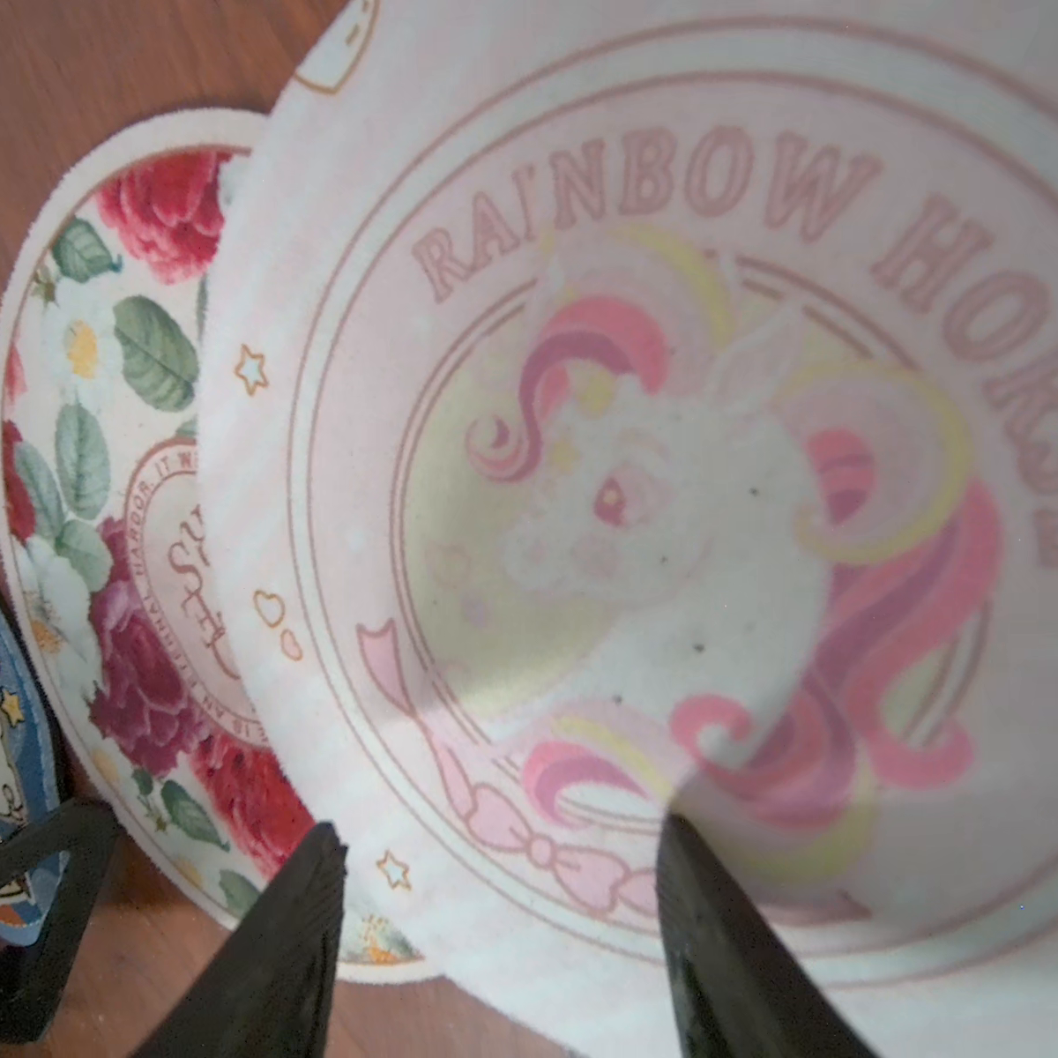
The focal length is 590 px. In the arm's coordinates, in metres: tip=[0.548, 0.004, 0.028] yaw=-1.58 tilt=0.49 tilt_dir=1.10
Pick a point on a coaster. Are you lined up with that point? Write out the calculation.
Coaster: pixel (104, 538)
Going straight down, the gripper lands at: (538, 807)
Offset right in the picture ≈ -0.118 m
Offset up in the picture ≈ 0.032 m
Picture right, in the arm's axes = (cos(yaw), sin(yaw)) = (cos(-1.58), sin(-1.58)) = (-0.009, -1.000)
Picture up, in the arm's axes = (-sin(yaw), cos(yaw)) = (1.000, -0.009)
Move = offset right × picture right + offset up × picture up = -0.118 × (-0.009, -1.000) + 0.032 × (1.000, -0.009) = (0.033, 0.118) m
New position = tip + move = (0.548, 0.004) + (0.033, 0.118) = (0.581, 0.122) m
Length of the move = √(0.033² + 0.118²) = 0.123 m
Lined up (within 0.02 m)? 0.123 ≥ 0.02, so no
